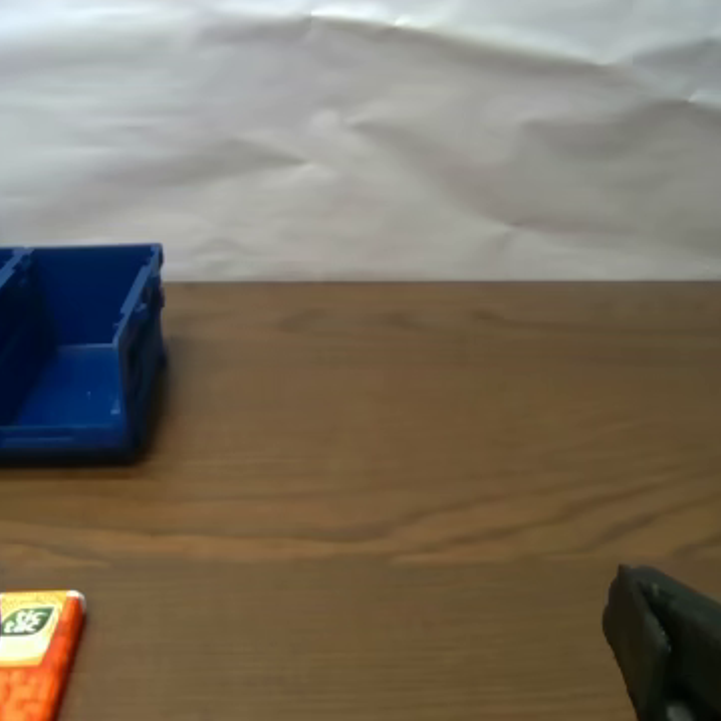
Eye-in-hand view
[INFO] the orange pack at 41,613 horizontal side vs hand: Left
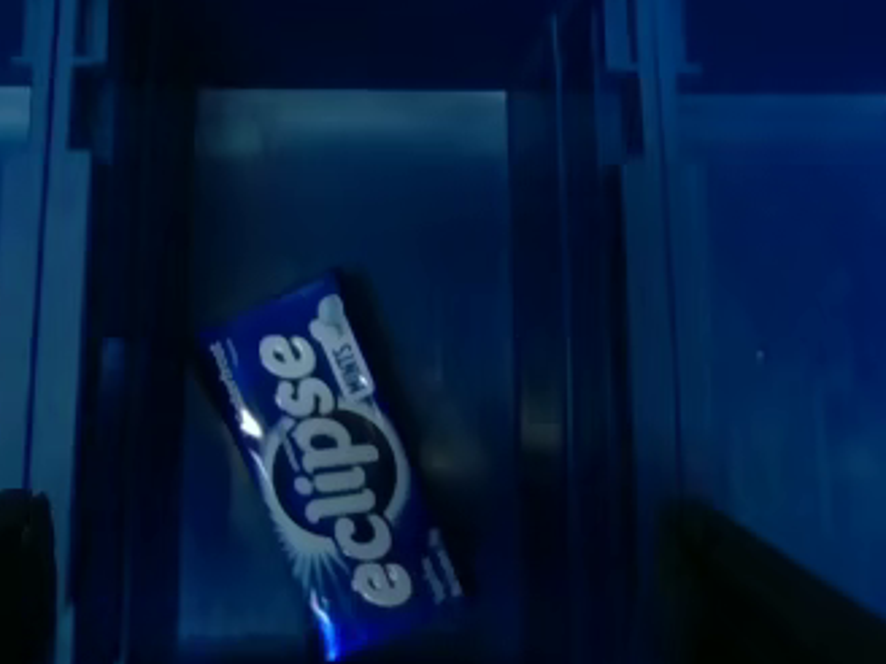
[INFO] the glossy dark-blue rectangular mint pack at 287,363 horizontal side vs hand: Left
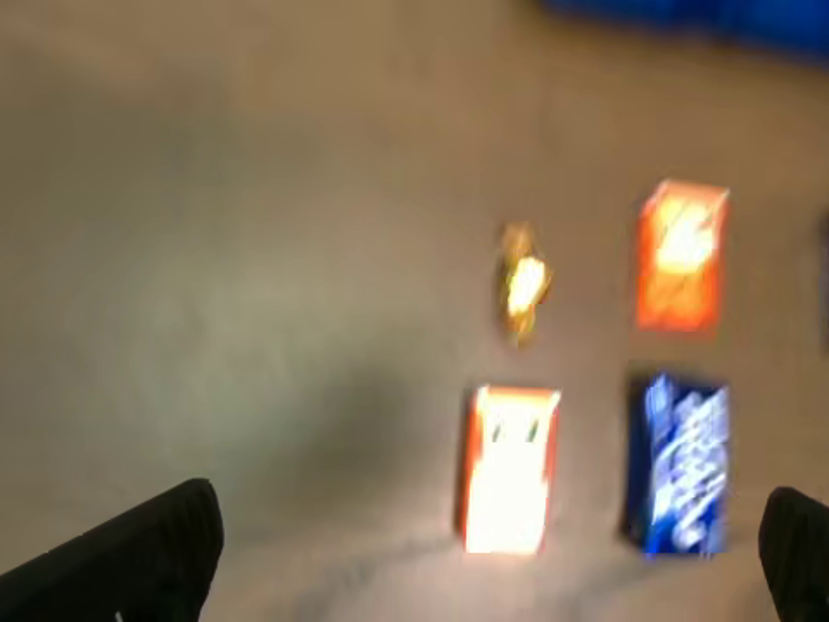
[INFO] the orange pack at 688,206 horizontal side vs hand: Right
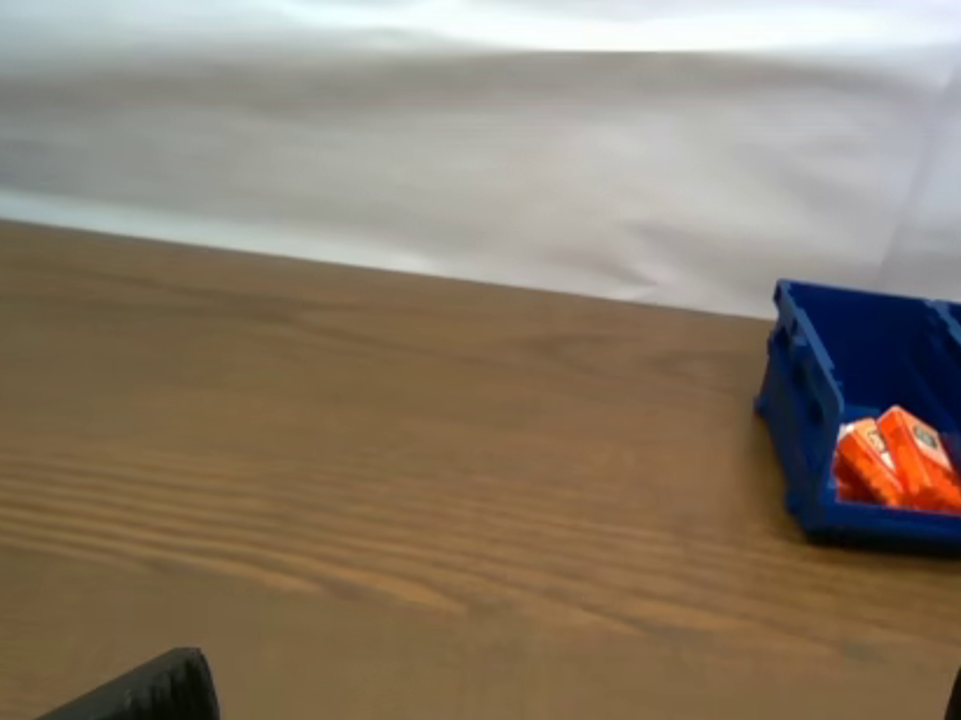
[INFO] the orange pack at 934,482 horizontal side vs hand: Right
